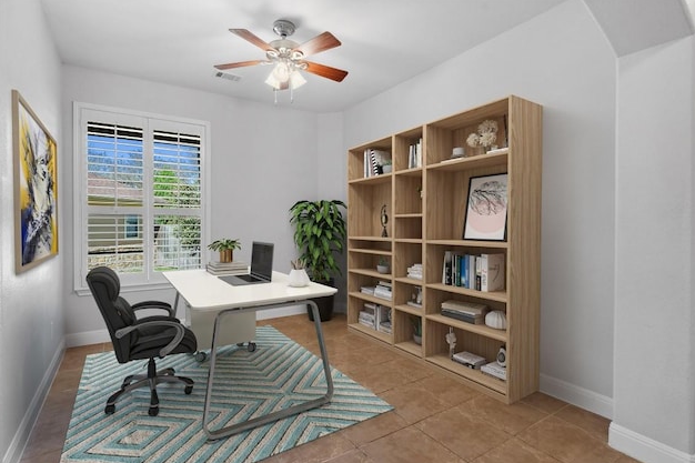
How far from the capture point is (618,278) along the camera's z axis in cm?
206

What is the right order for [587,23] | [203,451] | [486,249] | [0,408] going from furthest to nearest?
1. [486,249]
2. [587,23]
3. [203,451]
4. [0,408]

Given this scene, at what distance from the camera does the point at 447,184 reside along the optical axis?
340 centimetres

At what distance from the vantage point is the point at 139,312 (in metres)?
4.10

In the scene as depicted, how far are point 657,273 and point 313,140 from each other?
425 cm

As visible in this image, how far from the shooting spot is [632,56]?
199 cm

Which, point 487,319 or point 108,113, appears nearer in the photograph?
point 487,319

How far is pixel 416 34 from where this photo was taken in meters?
3.10

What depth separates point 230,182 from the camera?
4.62m

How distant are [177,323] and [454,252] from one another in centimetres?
233

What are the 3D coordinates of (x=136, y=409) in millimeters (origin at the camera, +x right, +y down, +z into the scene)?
(-1429, 1199, 2436)

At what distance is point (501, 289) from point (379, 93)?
2.80 m

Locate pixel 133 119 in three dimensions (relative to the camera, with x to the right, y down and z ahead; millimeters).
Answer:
(-2368, -1241, 4005)

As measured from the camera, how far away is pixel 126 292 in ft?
13.1

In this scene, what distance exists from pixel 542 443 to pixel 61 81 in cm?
507

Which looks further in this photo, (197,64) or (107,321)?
(197,64)

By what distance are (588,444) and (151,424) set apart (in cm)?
262

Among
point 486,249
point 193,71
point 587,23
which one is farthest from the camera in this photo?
point 193,71

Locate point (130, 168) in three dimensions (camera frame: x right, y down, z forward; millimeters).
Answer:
(-2405, -700, 4003)

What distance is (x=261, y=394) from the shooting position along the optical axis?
2660 millimetres

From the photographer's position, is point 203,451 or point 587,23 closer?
point 203,451

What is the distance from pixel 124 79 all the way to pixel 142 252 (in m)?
1.91

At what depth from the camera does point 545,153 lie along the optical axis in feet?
9.10
